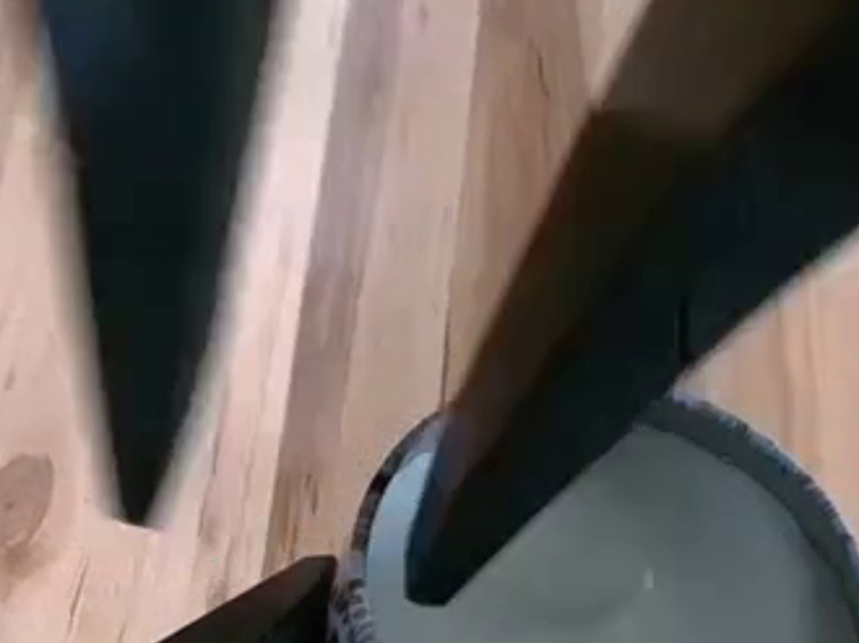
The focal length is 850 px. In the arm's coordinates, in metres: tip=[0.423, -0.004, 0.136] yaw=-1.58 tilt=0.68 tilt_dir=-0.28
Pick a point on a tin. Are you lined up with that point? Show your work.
Tin: at (639, 623)
Where the gripper would land if it went straight down: (607, 588)
Gap right in the picture ~ -0.002 m
Gap up in the picture ~ -0.006 m
Picture right, in the arm's axes = (cos(yaw), sin(yaw)) = (cos(-1.58), sin(-1.58)) = (-0.009, -1.000)
Picture up, in the arm's axes = (-sin(yaw), cos(yaw)) = (1.000, -0.009)
Move = gap right * picture right + gap up * picture up = -0.002 * (-0.009, -1.000) + (-0.006) * (1.000, -0.009) = (-0.006, 0.002) m
New position = tip + move = (0.423, -0.004) + (-0.006, 0.002) = (0.417, -0.002) m
Distance to move = sqrt((-0.006)**2 + 0.002**2) = 0.006 m
Lined up (within 0.02 m)? 0.006 < 0.02, so yes
